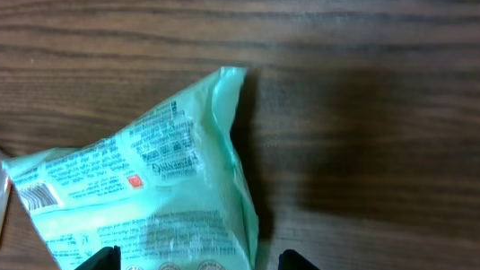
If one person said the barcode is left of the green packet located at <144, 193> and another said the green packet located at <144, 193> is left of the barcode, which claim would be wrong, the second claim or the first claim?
the second claim
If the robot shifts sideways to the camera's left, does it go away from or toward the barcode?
toward
